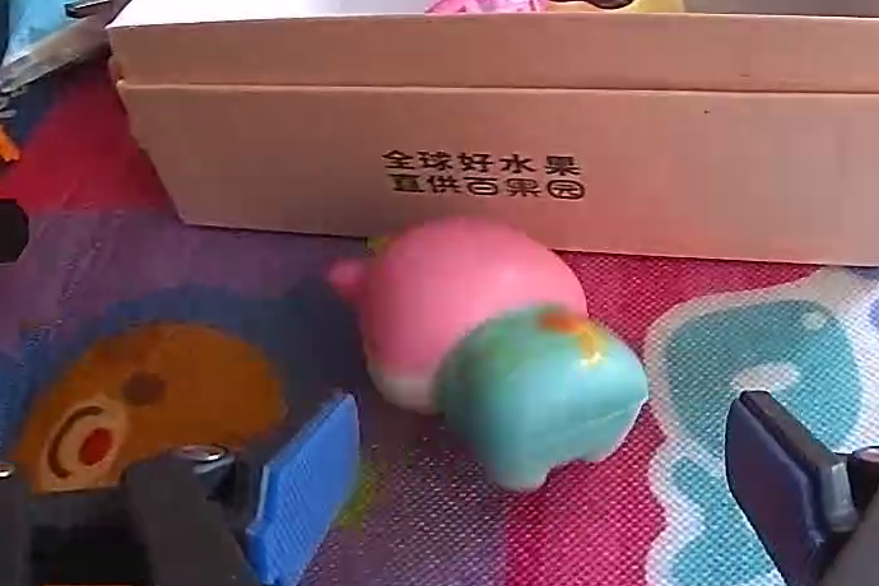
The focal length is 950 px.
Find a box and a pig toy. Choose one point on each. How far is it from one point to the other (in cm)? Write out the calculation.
Box: at (288, 87), depth ≈ 22.4 cm
Pig toy: at (479, 334), depth ≈ 17.9 cm
Gap in the image plane ≈ 7.1 cm
Depth gap = 22.4 - 17.9 = 4.5 cm
Straight-line distance = √(gap in the image plane² + depth gap²) = √(7.1² + 4.5²) = 8.4 cm
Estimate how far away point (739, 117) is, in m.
0.200
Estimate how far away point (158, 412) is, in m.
0.220
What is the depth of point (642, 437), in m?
0.197
